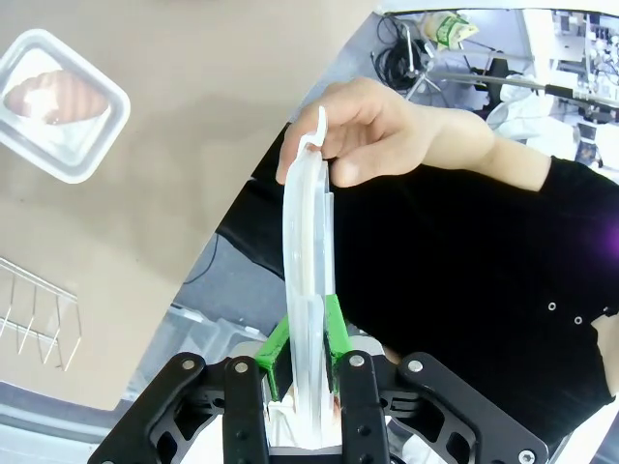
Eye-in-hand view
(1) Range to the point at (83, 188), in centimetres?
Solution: 41.7
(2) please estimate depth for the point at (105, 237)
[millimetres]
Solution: 462
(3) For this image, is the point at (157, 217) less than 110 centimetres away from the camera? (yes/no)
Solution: Yes
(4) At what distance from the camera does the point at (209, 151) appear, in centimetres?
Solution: 53.1
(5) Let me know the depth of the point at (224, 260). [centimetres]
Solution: 171.6
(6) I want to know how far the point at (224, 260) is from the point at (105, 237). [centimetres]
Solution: 126.5
